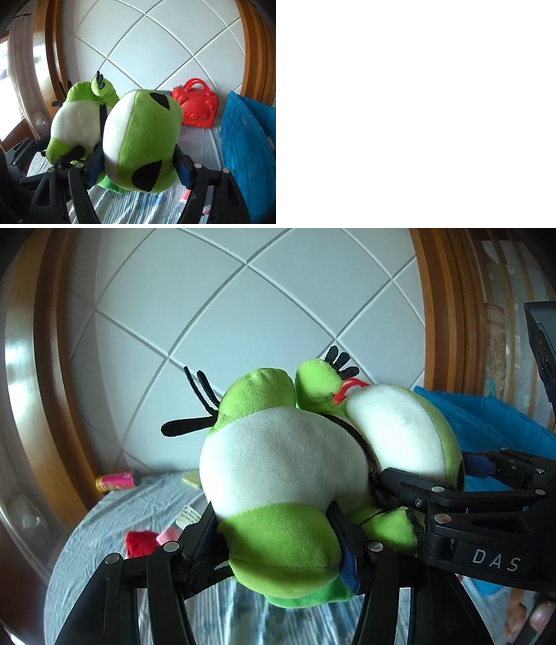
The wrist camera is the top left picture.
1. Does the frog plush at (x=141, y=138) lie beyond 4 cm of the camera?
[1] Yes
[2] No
[1] Yes
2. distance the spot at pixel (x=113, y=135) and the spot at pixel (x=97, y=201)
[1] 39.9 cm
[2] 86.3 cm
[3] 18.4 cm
[1] 39.9 cm
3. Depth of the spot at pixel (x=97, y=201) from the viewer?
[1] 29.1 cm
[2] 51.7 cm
[1] 29.1 cm
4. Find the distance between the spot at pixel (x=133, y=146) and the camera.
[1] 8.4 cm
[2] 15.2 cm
[1] 8.4 cm
